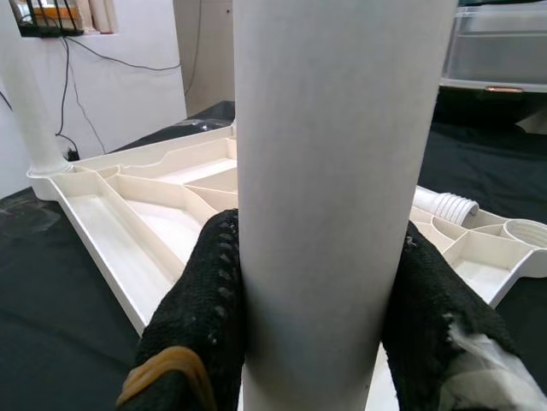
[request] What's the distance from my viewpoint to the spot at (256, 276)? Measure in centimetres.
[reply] 6.6
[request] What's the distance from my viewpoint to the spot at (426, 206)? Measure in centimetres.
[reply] 32.5
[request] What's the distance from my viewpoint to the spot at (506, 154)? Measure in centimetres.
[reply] 50.3
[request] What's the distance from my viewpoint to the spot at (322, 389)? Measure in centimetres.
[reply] 7.3
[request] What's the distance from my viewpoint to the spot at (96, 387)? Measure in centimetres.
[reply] 19.1
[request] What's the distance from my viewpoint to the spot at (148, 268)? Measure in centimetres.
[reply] 25.7
